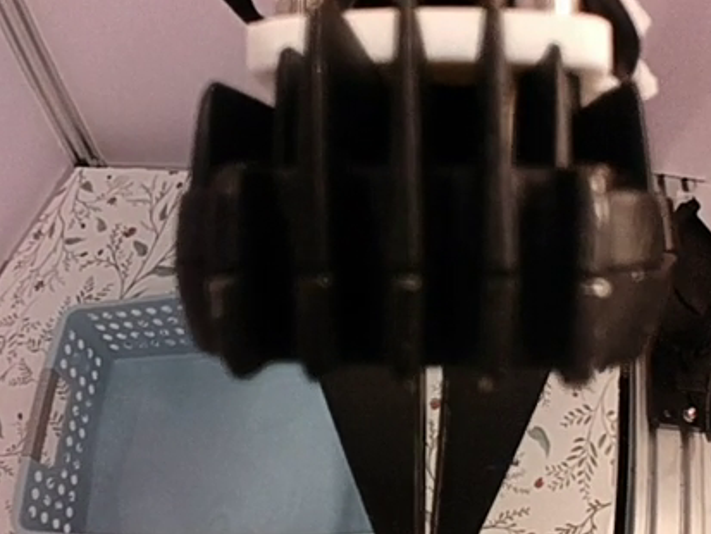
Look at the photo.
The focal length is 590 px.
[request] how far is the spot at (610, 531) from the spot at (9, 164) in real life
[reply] 30.7 inches
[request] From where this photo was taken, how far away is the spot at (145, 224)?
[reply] 26.0 inches
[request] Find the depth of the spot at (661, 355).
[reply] 17.9 inches
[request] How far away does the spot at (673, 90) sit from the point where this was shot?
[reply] 21.2 inches
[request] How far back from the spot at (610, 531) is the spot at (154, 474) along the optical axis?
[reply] 2.8 inches
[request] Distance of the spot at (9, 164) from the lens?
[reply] 26.3 inches
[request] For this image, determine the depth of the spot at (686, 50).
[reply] 19.7 inches
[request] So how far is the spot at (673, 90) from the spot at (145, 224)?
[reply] 23.9 inches
